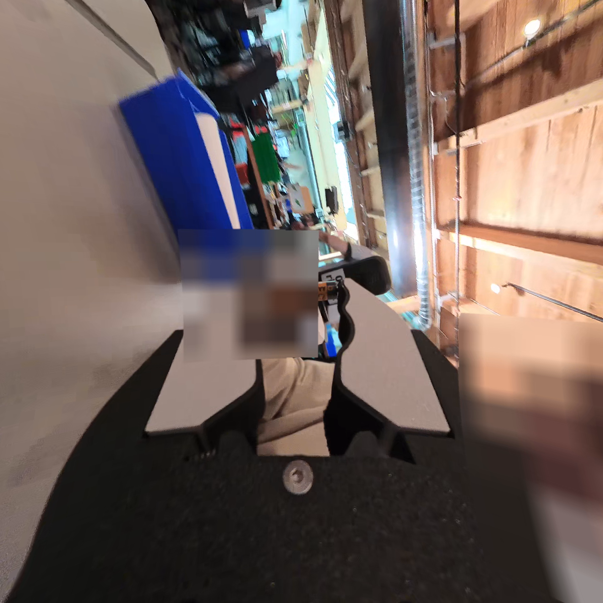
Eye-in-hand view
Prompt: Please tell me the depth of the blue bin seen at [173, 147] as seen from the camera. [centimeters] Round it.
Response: It's about 38cm away.

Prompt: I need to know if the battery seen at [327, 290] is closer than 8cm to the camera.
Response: Nope

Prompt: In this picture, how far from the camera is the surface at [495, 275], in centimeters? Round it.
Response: Roughly 361cm.

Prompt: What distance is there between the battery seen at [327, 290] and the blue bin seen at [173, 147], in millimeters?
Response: Looks like 375mm.

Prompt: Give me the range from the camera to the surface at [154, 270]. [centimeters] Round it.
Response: It's about 35cm away.

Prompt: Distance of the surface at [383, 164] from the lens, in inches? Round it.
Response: 158in or so.

